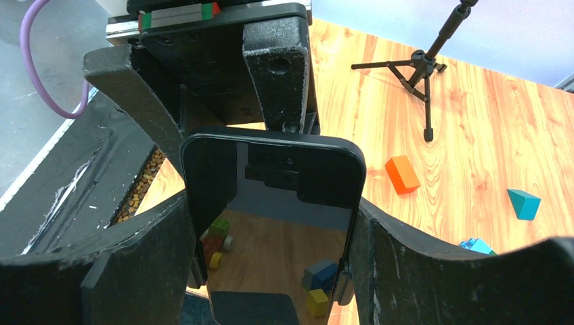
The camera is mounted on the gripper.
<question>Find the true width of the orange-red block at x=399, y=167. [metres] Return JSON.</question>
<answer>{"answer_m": 0.033}</answer>
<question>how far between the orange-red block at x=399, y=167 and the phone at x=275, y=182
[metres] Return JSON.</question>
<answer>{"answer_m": 0.344}</answer>
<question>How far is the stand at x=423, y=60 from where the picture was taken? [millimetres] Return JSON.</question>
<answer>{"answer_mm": 459}</answer>
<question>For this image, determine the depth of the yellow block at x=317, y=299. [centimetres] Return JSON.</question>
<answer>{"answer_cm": 14.9}</answer>
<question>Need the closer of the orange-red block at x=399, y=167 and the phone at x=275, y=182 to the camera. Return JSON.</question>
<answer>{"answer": "phone"}</answer>
